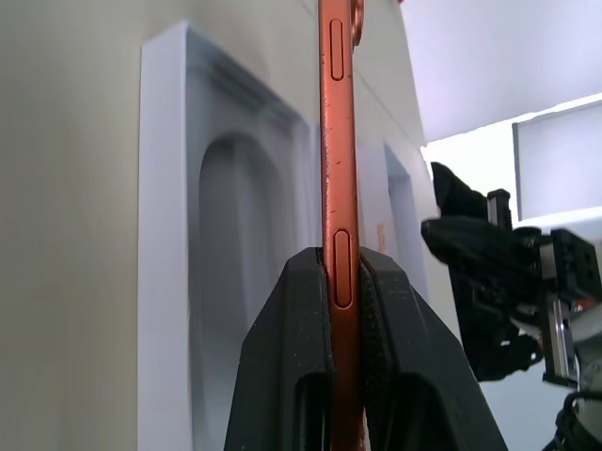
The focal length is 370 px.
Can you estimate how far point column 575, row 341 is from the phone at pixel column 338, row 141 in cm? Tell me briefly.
Best guess: 19.0 centimeters.
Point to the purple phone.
I can't find the purple phone in this picture.
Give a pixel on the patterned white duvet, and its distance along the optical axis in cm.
No patterned white duvet in view, so I can't say.
